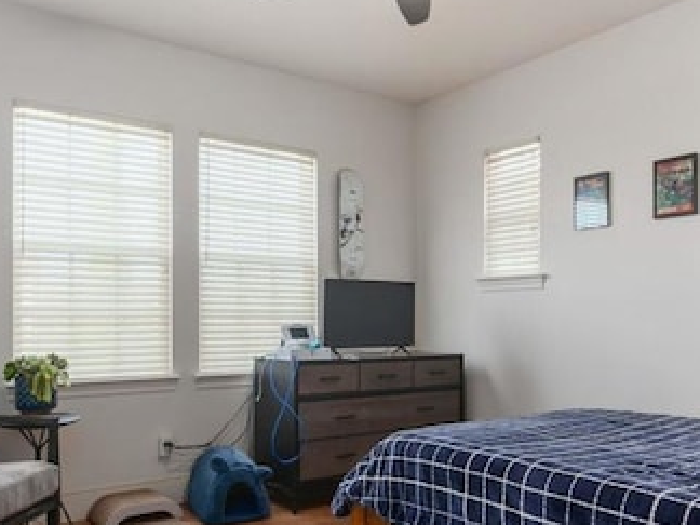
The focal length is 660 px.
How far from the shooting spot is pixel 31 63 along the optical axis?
3.26m

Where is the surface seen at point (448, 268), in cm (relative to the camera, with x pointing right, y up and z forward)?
(65, -6, 462)

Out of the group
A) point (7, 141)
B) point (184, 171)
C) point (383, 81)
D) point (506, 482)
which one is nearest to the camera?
point (506, 482)

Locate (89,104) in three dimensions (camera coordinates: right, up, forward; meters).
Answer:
(-1.40, 0.84, 3.44)

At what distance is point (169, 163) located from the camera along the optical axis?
372 cm

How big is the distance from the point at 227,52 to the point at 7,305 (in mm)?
1917

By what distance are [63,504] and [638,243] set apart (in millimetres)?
3284

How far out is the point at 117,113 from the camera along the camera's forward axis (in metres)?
3.53

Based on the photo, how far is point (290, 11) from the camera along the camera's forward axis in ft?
11.2

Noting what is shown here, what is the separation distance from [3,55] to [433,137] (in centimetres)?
282

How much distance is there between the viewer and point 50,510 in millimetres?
2631

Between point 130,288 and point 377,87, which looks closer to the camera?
point 130,288

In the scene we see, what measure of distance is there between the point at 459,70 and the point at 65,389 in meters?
3.04

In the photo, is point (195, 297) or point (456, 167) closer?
point (195, 297)

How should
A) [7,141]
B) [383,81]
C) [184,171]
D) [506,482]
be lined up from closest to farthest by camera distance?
[506,482], [7,141], [184,171], [383,81]

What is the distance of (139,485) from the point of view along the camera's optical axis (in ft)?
11.3

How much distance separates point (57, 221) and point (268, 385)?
4.90 feet

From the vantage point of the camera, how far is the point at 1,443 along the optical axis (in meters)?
3.04

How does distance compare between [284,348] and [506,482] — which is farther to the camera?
[284,348]

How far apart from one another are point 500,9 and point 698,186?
51.2 inches

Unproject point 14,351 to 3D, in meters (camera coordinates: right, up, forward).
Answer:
(-1.70, -0.45, 3.12)

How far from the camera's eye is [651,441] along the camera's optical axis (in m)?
2.52

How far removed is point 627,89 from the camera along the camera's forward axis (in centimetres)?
372
